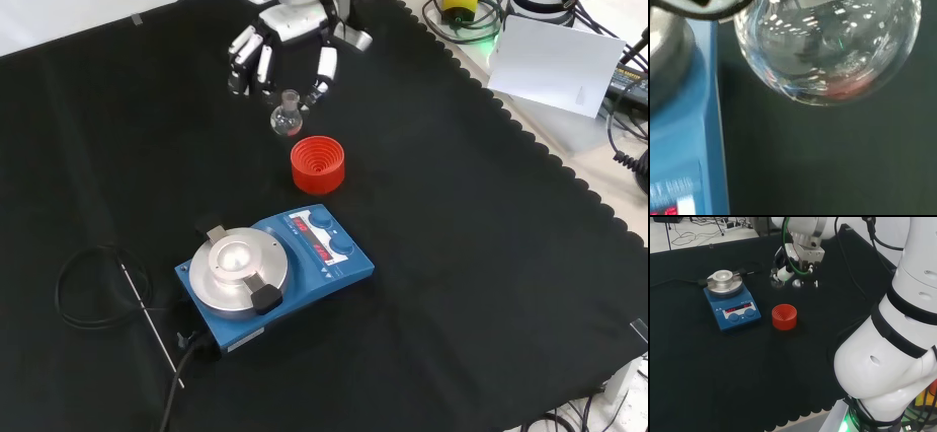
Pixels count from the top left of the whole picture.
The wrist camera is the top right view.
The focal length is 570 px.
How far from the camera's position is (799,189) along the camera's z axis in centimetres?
32.8

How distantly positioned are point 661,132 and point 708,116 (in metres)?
0.028

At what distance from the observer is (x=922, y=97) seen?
1.175ft

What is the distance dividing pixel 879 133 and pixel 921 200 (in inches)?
2.28

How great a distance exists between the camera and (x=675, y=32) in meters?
0.345

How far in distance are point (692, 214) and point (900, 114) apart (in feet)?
0.494

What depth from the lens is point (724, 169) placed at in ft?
0.987

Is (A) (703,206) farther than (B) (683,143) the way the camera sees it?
No

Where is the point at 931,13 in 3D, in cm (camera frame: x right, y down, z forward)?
(9.8, -6.7, 42.4)

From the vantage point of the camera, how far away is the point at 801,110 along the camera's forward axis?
1.245 feet

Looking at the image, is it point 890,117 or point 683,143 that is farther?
point 890,117

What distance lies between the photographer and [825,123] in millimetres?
363

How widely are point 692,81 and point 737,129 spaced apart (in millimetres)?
51

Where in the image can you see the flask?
(829, 14)

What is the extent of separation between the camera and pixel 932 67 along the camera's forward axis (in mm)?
377

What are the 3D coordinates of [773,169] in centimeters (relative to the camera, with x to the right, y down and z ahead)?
(-1.2, 3.8, 34.5)

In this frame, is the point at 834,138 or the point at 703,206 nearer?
the point at 703,206

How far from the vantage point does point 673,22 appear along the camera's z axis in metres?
0.344
